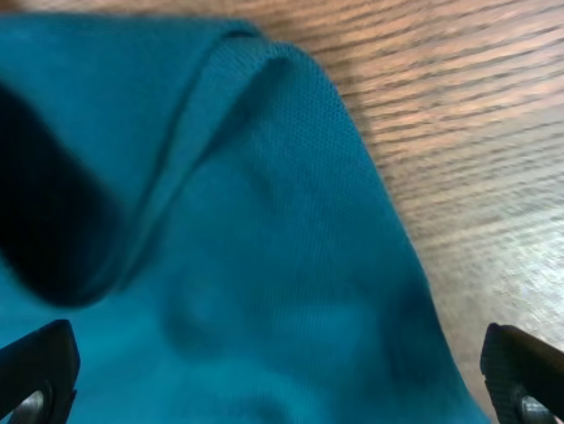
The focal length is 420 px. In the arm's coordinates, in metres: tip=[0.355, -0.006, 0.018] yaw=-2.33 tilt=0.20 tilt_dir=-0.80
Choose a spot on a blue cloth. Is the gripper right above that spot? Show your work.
Blue cloth: pixel (214, 255)
Spot straight below the gripper: (288, 283)
Gap right in the picture ≈ -0.022 m
Gap up in the picture ≈ 0.008 m
Picture right, in the arm's axes = (cos(yaw), sin(yaw)) = (cos(-2.33), sin(-2.33)) = (-0.688, -0.725)
Picture up, in the arm's axes = (-sin(yaw), cos(yaw)) = (0.725, -0.688)
Move = gap right × picture right + gap up × picture up = -0.022 × (-0.688, -0.725) + 0.008 × (0.725, -0.688) = (0.021, 0.010) m
Target = tip + move = (0.355, -0.006) + (0.021, 0.010) = (0.376, 0.004) m
Distance to move = √(0.021² + 0.010²) = 0.023 m
Lined up (within 0.02 m)? 0.023 ≥ 0.02, so no
